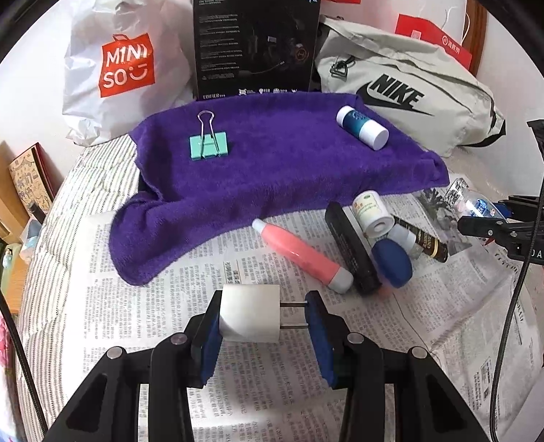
Depth-wise, the blue oval case near (x=393, y=262) or the dark brown tube near (x=423, y=240): which comes first?
the blue oval case
hey which is further back, the white plug charger near (x=250, y=317) or the pink tube near (x=300, y=255)
the pink tube
Please determine whether the newspaper near (x=161, y=314) is closer to the camera than the black bar near (x=351, y=248). (Y/N)
Y
Need depth of the surface at (x=200, y=158) from the camera. (Unit: mm)
229 mm
From this vantage point, how far off is the white roll near (x=373, y=215)? (Unit: mm)
165 mm
